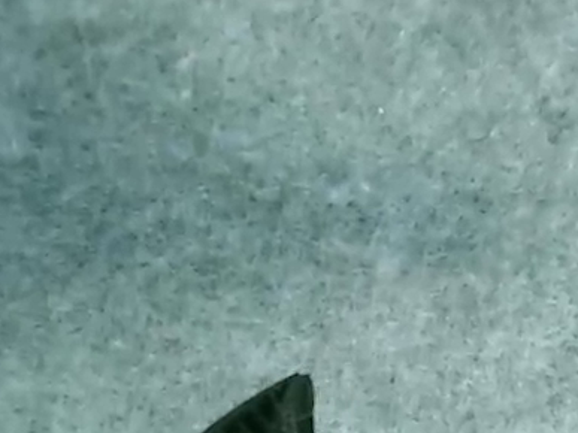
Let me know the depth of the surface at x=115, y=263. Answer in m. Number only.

0.165

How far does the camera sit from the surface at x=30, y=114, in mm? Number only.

164

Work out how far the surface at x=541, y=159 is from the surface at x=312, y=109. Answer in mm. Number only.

56

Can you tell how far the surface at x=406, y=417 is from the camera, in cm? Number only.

16.3

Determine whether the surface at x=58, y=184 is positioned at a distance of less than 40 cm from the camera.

Yes.

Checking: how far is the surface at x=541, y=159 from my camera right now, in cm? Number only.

15.7

